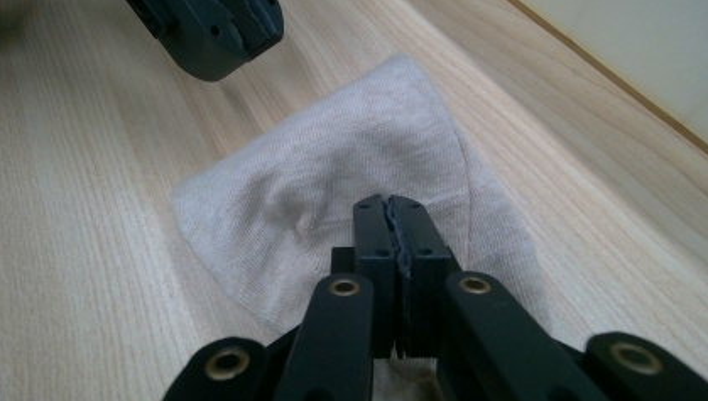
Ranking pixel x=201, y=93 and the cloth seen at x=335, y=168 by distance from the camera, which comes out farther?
Pixel x=201, y=93.
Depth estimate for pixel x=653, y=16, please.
5.1 inches.
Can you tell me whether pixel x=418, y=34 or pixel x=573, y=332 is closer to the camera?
Pixel x=573, y=332.
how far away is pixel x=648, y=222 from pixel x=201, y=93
7.0 inches.
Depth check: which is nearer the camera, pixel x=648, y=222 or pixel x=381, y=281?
Pixel x=381, y=281.
